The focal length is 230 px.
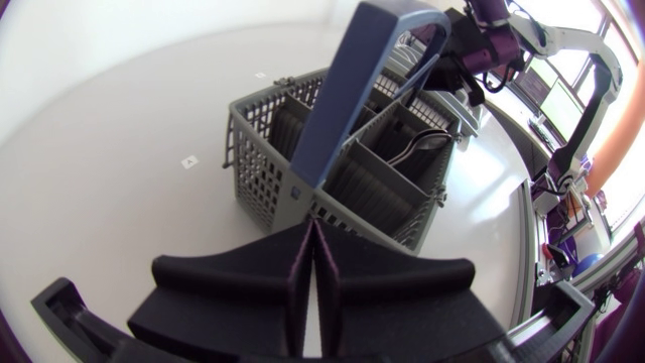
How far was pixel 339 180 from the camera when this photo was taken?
18.6cm

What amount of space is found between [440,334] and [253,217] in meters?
0.203

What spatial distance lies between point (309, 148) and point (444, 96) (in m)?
0.572

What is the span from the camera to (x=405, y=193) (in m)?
0.161

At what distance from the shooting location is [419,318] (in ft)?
0.108

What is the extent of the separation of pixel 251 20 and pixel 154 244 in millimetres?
667

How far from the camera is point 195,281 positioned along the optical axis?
0.121 ft

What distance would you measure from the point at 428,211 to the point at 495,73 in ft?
5.439

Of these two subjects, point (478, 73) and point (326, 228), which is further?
point (478, 73)

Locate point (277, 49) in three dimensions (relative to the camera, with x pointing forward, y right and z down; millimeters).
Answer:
(508, -87, -281)

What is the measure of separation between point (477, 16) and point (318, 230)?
0.335 m

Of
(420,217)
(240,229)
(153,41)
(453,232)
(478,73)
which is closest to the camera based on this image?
(420,217)

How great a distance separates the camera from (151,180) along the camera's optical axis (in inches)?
8.36

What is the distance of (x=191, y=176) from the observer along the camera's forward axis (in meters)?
0.232

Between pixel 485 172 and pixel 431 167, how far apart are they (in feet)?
1.055

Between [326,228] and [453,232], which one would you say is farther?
[453,232]

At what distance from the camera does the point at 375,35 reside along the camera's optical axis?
6.9 centimetres

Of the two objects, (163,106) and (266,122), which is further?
(163,106)

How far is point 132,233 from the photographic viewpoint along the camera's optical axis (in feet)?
0.553

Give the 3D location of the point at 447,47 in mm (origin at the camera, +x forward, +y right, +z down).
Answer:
(245, 186, -161)

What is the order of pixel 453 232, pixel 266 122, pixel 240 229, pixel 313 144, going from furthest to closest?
pixel 453 232 > pixel 240 229 > pixel 266 122 > pixel 313 144

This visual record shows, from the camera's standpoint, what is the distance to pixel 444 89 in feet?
0.833

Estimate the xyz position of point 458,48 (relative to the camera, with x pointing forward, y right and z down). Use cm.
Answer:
(22.8, 19.0, -15.2)
